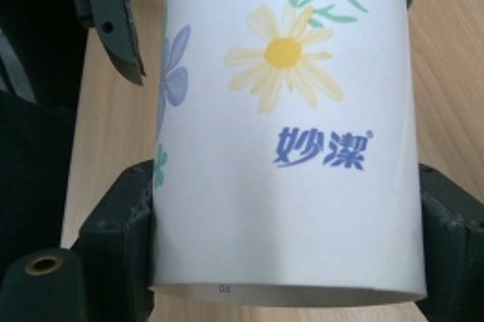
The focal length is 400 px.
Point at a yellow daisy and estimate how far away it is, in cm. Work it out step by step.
Position in the image: (276, 65)
Edges: (225, 62), (329, 53)
Apparent size = sqrt((329 - 225)**2 + (62 - 53)**2) = 104 px
Actual size ~ 1.8 cm
Depth = focal length * actual size / apparent size = 400 * 1.8 / 104 = 6.9 cm
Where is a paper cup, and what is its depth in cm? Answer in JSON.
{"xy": [288, 184], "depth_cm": 6.5}
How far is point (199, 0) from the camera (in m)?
0.073
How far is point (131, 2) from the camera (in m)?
0.301
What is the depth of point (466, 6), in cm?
30.3
